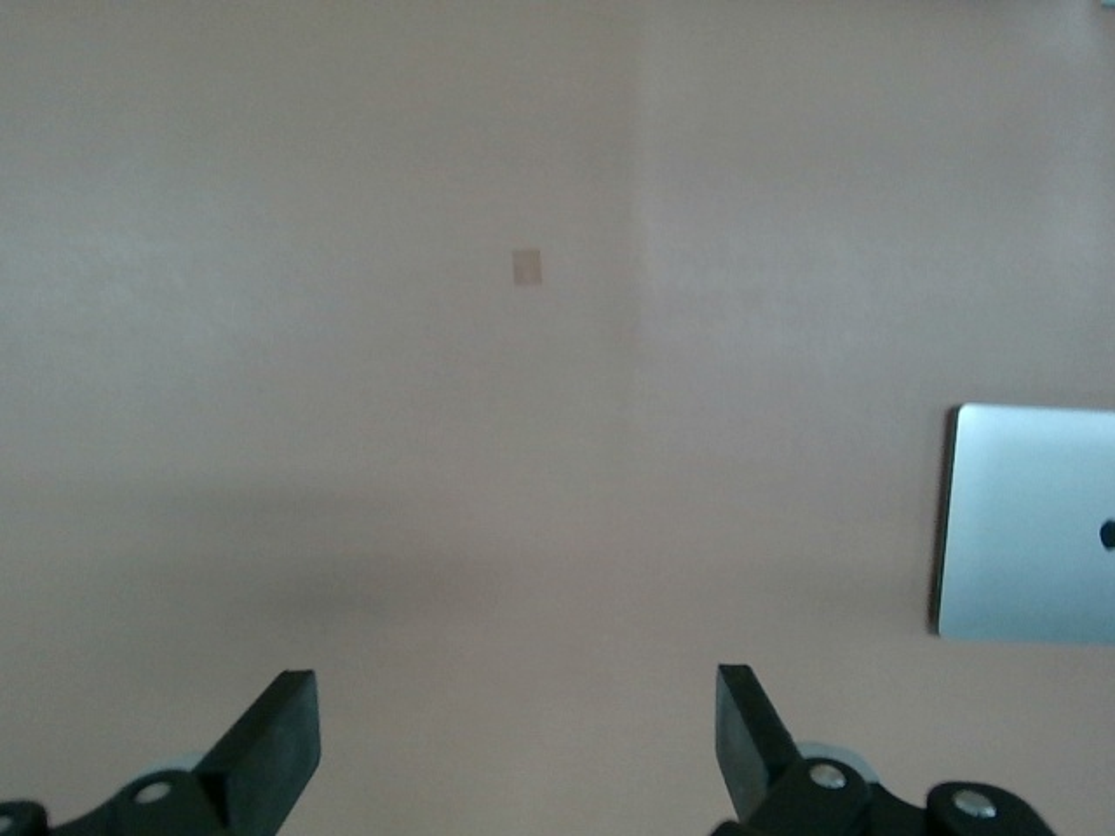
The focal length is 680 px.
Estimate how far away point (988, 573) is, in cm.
59.9
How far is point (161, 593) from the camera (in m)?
0.586
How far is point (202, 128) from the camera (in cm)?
55.9
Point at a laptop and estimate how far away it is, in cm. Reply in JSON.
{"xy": [1028, 486], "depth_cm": 59.5}
